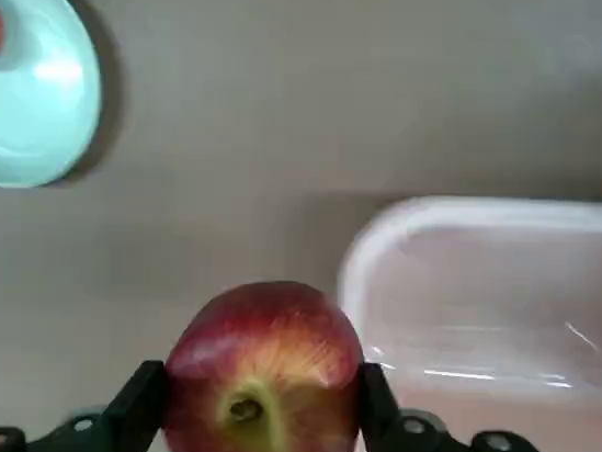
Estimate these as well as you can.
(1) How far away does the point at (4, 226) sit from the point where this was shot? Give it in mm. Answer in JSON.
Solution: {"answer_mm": 441}
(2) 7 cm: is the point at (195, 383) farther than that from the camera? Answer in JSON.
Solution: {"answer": true}
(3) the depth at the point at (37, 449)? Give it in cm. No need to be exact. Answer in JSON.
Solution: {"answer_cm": 10}
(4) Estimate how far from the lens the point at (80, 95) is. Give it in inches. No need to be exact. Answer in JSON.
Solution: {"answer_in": 15}
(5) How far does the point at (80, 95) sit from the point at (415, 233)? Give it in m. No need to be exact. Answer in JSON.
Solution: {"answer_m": 0.33}
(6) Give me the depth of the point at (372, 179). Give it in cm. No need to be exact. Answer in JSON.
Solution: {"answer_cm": 39}
